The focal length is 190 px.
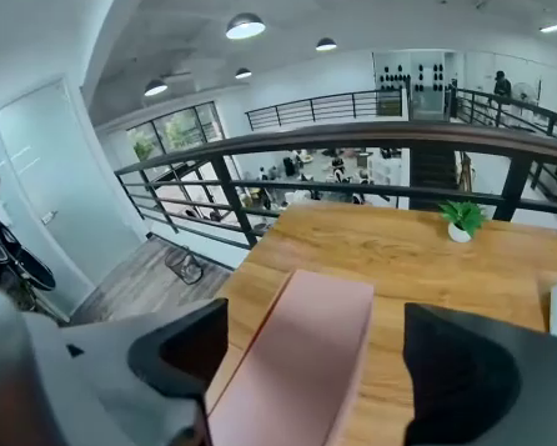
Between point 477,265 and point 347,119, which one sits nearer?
point 477,265

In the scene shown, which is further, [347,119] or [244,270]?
[347,119]

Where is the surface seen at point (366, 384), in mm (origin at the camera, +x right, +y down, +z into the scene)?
(120, 246, 216)

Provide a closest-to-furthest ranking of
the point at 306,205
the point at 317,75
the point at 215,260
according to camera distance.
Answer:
the point at 306,205 < the point at 215,260 < the point at 317,75

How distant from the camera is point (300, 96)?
5.92 metres

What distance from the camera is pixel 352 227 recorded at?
1.583 ft

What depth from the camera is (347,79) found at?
4.92m

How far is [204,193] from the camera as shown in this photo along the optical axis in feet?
22.11

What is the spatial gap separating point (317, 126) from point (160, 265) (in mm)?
2103

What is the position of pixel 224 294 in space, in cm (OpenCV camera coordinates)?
(-13.0, 16.7, 43.7)

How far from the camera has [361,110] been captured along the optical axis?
527.0cm

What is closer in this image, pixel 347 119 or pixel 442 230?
pixel 442 230

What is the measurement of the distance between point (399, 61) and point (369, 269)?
7870 mm

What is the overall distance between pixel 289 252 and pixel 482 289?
17.54 inches

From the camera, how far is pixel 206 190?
6.76m

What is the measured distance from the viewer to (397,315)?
0.911 ft

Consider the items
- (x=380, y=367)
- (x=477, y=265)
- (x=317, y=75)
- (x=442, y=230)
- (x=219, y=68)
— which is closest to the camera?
(x=380, y=367)

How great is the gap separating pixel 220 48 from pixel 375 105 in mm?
5108

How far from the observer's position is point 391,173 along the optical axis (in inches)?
157.09

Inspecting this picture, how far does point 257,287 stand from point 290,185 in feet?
1.65

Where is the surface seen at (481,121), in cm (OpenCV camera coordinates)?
(408.6, -208.5, 220.8)

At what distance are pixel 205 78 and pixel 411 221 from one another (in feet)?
18.74

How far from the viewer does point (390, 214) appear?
475mm
